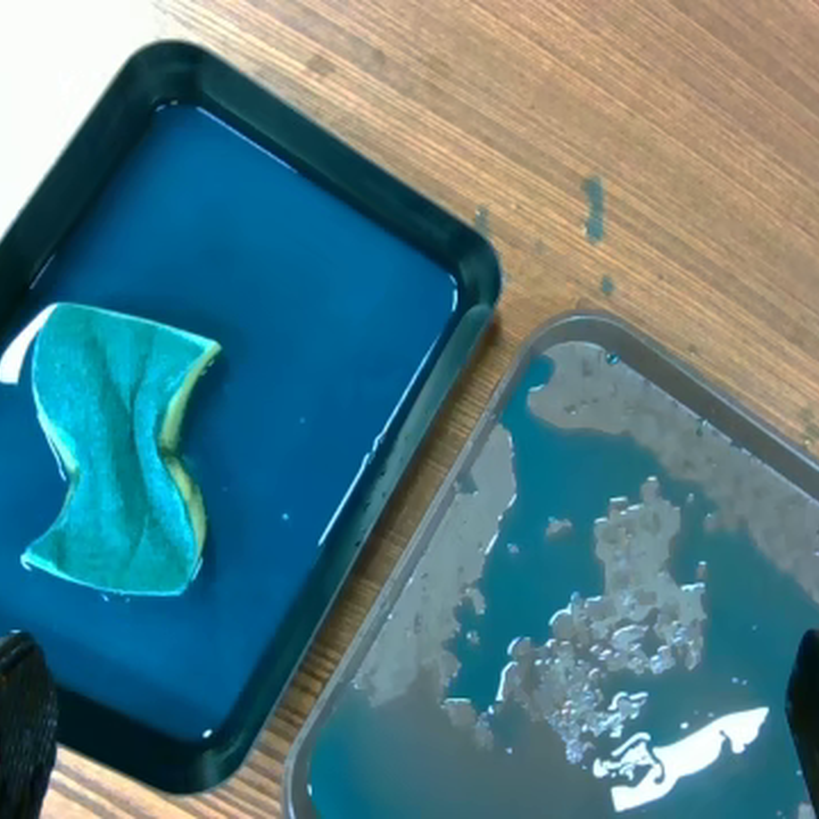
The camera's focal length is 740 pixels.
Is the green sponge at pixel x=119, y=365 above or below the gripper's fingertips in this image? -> above
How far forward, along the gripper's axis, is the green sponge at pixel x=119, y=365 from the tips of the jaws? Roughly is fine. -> ~21 centimeters
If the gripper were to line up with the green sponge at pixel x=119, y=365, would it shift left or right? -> left
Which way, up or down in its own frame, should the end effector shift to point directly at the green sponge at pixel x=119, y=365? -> down
